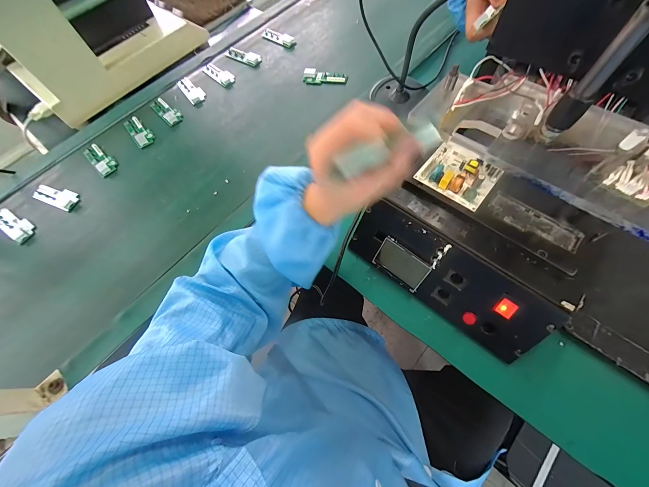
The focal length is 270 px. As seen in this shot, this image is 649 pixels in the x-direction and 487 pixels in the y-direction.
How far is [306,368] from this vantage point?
50.0 cm

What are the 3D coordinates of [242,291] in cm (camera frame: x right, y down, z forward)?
(-9.6, 5.6, 32.0)

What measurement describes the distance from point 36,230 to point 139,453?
1.810 ft

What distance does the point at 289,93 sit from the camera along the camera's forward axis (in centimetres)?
61.4

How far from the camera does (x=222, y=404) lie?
209mm

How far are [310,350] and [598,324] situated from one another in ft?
1.414

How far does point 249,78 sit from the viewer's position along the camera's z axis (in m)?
0.661

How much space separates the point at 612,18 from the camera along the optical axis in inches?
8.45

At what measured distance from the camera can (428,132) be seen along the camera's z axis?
0.219 meters

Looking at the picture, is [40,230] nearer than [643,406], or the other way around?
[643,406]

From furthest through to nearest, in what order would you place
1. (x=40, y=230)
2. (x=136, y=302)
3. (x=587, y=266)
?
(x=40, y=230) → (x=136, y=302) → (x=587, y=266)

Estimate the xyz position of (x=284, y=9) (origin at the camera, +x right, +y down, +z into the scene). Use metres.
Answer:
(-0.116, -0.670, 0.785)

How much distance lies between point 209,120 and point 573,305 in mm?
689

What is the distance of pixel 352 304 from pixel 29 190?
2.414 feet

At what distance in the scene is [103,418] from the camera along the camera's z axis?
0.180 meters

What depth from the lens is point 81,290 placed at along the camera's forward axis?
43.9 centimetres

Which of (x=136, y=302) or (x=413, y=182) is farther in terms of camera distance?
(x=136, y=302)

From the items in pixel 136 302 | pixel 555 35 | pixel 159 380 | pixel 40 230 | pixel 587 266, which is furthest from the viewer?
pixel 40 230

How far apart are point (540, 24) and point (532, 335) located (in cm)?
31.8

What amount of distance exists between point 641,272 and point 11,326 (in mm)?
951

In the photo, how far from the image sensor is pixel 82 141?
592 mm

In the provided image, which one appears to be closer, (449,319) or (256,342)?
(256,342)

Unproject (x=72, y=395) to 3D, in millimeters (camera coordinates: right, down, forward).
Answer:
(-188, 113, 204)
